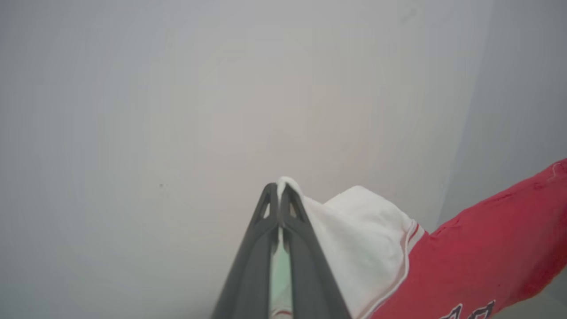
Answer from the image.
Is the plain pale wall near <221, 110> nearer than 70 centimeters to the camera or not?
yes

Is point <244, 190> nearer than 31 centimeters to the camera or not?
no

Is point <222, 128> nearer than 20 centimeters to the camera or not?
no

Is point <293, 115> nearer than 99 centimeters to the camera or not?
yes

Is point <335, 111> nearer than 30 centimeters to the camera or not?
no

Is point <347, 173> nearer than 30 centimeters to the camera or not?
no

